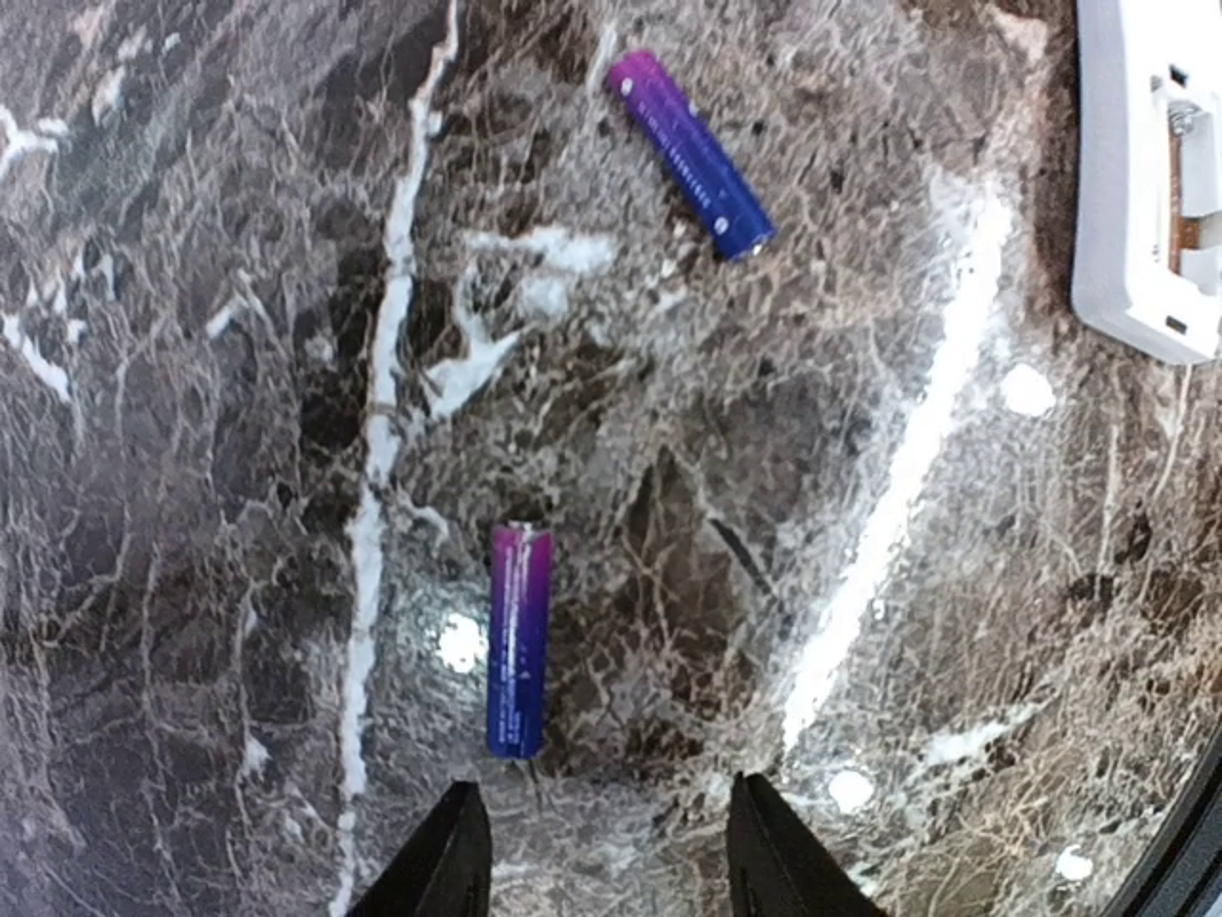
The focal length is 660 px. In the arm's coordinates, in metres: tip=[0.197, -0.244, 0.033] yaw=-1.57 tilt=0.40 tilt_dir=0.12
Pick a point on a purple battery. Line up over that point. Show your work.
Purple battery: pixel (520, 545)
Going straight down, the gripper lands at: (616, 743)
Gap right in the picture ≈ -0.015 m
Gap up in the picture ≈ 0.040 m
Picture right, in the arm's axes = (cos(yaw), sin(yaw)) = (cos(-1.57), sin(-1.57)) = (0.001, -1.000)
Picture up, in the arm's axes = (-sin(yaw), cos(yaw)) = (1.000, 0.001)
Move = gap right × picture right + gap up × picture up = -0.015 × (0.001, -1.000) + 0.040 × (1.000, 0.001) = (0.040, 0.015) m
Goal = tip + move = (0.197, -0.244) + (0.040, 0.015) = (0.237, -0.229) m
Length of the move = √(0.040² + 0.015²) = 0.043 m
Already lined up (within 0.02 m)? 0.043 ≥ 0.02, so no
